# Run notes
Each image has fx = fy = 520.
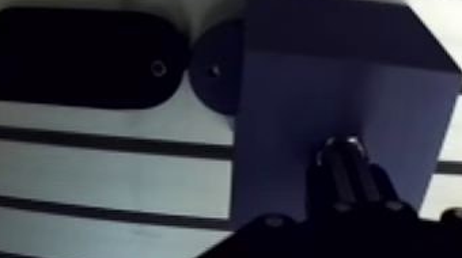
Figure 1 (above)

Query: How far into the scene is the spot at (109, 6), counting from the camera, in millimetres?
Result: That's 227 millimeters.
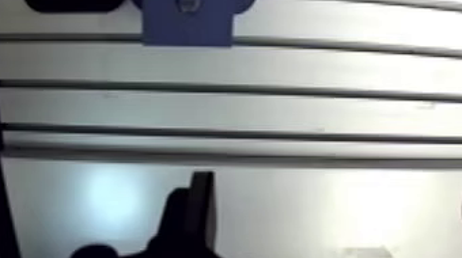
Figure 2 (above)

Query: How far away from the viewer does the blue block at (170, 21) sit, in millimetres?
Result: It's roughly 418 millimeters from the lens.
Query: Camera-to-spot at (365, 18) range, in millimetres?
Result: Around 488 millimeters.
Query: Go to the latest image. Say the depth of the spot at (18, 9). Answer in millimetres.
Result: 480 millimeters from the camera.
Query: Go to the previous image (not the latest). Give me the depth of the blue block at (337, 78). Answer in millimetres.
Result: Maybe 165 millimeters.
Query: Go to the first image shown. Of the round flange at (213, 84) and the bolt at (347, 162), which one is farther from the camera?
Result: Probably the round flange.
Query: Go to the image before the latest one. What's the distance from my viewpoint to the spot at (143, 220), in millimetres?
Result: The spot at (143, 220) sits about 296 millimeters away.
